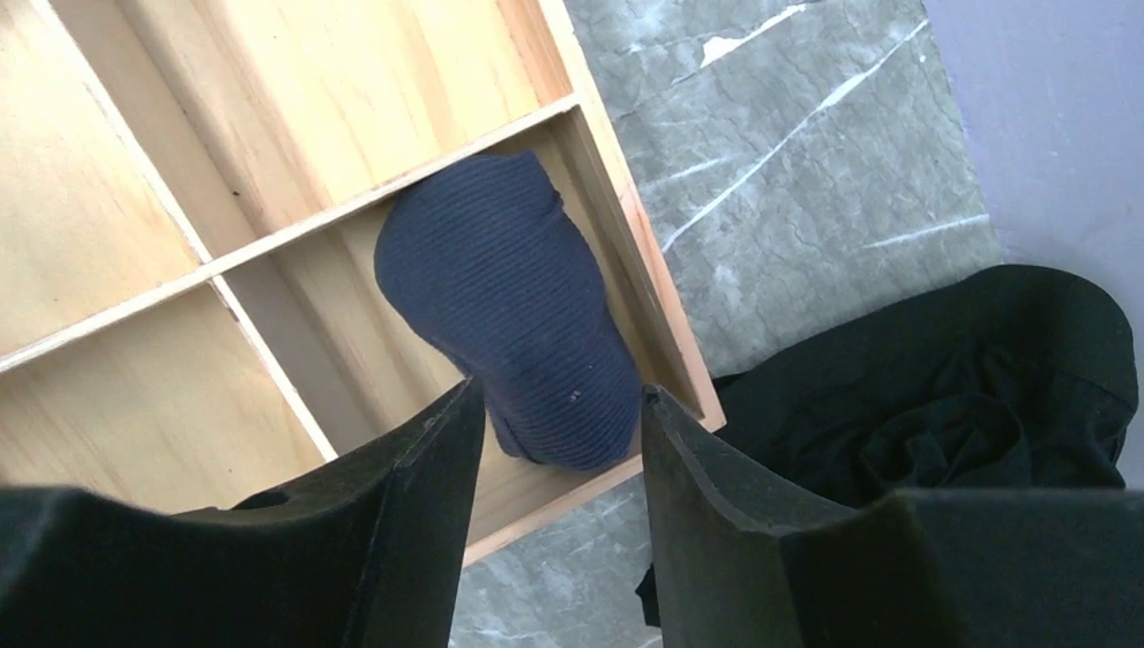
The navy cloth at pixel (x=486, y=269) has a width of 5.1 cm.
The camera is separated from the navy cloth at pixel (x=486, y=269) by 15.9 cm.
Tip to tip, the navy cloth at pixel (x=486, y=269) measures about 10.1 cm.
